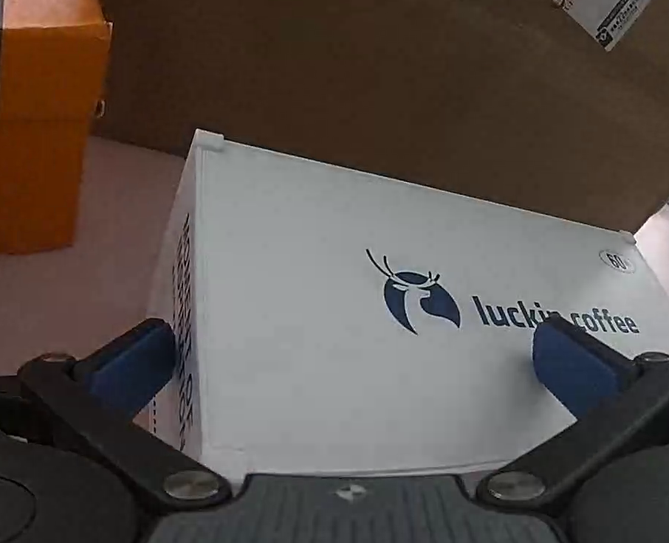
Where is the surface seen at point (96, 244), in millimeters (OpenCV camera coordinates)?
(-111, -10, 242)

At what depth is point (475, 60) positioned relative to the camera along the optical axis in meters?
0.267

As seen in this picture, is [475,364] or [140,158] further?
[140,158]

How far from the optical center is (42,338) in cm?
20.0

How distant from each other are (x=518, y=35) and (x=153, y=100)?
195 millimetres

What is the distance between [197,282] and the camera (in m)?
0.126

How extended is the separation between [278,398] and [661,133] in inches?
13.03

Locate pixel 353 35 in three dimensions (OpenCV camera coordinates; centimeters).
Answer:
(0.9, -11.4, 25.1)

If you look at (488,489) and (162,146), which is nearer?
(488,489)

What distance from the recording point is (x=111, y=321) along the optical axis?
0.721 ft

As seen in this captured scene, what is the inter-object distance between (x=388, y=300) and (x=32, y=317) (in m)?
0.149

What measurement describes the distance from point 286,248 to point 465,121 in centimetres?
19.2

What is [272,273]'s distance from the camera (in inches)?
5.38

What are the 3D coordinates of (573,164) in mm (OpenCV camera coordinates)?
(156, -67, 333)

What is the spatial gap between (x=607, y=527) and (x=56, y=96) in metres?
0.190

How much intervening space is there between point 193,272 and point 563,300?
0.397 ft

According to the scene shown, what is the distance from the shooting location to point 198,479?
0.223 feet

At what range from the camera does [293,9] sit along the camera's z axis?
23.7 cm

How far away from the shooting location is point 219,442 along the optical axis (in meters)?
0.102

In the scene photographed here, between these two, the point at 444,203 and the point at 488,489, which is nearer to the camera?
the point at 488,489

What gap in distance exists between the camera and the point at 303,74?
0.264m

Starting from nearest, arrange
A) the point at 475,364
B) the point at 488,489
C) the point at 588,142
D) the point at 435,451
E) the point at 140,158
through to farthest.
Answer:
1. the point at 488,489
2. the point at 435,451
3. the point at 475,364
4. the point at 140,158
5. the point at 588,142

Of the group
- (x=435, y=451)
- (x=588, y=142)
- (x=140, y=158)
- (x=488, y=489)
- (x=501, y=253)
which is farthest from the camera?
(x=588, y=142)
